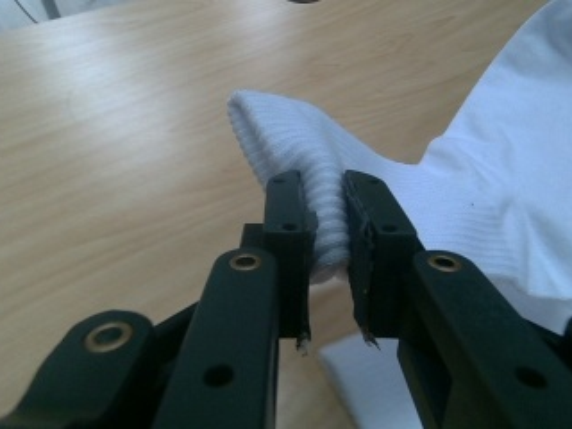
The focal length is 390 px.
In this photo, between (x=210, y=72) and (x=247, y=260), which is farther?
(x=210, y=72)

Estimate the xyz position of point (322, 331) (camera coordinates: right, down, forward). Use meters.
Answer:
(0.017, 0.054, 0.180)

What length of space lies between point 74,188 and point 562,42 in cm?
28.6

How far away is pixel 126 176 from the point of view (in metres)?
0.239

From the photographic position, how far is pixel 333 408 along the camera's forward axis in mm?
159

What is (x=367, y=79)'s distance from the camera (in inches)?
12.48

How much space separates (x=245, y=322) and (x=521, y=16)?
19.32 inches

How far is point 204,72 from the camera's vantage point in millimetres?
318

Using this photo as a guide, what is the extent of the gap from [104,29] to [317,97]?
8.43 inches

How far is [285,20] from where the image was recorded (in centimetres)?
38.2

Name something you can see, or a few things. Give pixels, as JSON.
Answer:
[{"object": "white sock", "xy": [490, 168]}]

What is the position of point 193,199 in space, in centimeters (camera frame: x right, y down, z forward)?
(-5.4, -0.9, 22.9)

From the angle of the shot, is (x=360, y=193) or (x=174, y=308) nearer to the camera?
(x=360, y=193)

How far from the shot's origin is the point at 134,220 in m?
0.217

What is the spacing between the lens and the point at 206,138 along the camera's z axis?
0.866 feet

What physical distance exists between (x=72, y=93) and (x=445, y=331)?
0.315 meters

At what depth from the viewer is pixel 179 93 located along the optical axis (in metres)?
0.297

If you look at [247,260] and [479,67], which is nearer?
[247,260]
